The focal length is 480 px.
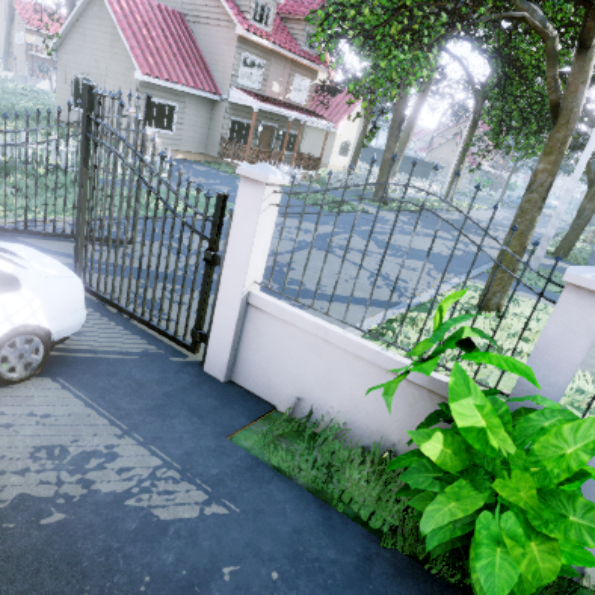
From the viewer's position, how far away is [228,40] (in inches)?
988

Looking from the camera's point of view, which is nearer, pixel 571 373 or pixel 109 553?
pixel 109 553

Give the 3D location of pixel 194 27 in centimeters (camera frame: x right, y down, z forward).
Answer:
(-540, -1372, 2610)

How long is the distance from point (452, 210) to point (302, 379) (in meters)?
35.3

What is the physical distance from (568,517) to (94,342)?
5438 millimetres

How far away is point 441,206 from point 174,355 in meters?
35.1

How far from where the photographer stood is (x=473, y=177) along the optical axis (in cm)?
7517

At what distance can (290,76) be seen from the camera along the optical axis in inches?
1157

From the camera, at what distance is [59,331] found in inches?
202

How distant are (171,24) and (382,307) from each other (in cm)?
2106

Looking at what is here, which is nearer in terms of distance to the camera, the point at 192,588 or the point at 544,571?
the point at 544,571

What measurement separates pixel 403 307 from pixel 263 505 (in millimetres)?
7657

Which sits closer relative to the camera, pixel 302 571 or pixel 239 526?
pixel 302 571

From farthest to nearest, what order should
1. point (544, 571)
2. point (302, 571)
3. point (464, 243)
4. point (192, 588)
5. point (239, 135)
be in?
point (239, 135) > point (464, 243) > point (302, 571) > point (192, 588) > point (544, 571)

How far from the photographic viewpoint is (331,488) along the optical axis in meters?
4.45

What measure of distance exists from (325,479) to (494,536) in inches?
82.4

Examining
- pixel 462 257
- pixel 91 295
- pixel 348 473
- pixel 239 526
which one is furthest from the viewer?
pixel 462 257

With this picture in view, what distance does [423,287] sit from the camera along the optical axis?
523 inches

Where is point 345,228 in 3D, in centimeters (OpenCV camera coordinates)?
(176, -253, 1889)

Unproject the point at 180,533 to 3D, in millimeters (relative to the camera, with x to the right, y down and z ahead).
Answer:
(-930, 1880, 3620)

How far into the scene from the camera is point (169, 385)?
18.3ft

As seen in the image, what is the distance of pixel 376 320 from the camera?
378 inches

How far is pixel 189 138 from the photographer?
1007 inches
